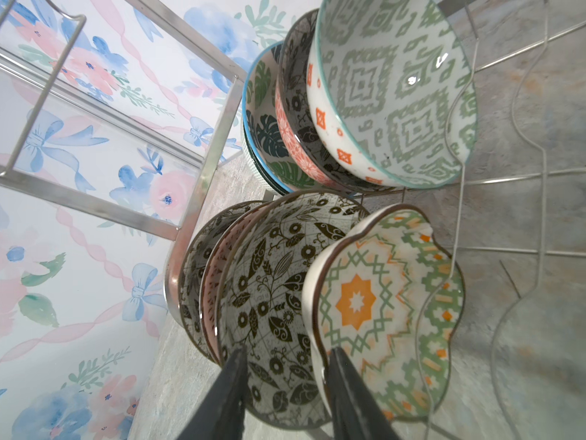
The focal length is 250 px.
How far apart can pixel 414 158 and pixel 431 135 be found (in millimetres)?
20

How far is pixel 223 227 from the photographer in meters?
0.178

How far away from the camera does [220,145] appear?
232 mm

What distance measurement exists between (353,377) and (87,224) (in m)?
0.750

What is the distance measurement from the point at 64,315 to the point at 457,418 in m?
0.759

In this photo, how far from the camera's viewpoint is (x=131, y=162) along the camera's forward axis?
67.8 centimetres

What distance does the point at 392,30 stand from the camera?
0.168 metres

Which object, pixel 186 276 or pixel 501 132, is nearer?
pixel 186 276

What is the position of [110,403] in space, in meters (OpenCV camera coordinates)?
(-0.457, 0.430, 0.604)

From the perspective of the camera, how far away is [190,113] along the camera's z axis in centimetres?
58.3

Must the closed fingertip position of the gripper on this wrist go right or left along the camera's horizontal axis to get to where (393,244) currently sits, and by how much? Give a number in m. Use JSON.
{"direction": "right", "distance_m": 0.060}

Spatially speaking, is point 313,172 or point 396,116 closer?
point 313,172

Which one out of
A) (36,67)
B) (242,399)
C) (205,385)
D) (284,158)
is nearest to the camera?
(242,399)

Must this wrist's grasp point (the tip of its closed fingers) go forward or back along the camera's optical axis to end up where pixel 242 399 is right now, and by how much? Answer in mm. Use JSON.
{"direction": "back", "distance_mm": 27}

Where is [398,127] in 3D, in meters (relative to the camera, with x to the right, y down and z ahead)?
(0.080, -0.066, 0.189)

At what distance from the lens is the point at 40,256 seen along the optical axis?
21.35 inches

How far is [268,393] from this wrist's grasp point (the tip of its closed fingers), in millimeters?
52

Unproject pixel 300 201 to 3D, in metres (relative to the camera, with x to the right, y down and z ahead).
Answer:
(0.004, -0.010, 0.137)

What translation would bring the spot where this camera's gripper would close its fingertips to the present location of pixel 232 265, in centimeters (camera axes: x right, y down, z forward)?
(-2.9, -2.8, 3.5)

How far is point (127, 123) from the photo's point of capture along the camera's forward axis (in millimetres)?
655

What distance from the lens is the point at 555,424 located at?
0.125 metres

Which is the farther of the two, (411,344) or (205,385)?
(205,385)

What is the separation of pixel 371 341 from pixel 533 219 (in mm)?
125

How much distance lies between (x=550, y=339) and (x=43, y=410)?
86.1 cm

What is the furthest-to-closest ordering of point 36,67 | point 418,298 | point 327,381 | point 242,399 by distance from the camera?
point 36,67
point 418,298
point 327,381
point 242,399

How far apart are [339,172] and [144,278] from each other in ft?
2.307

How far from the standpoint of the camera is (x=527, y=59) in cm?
19.1
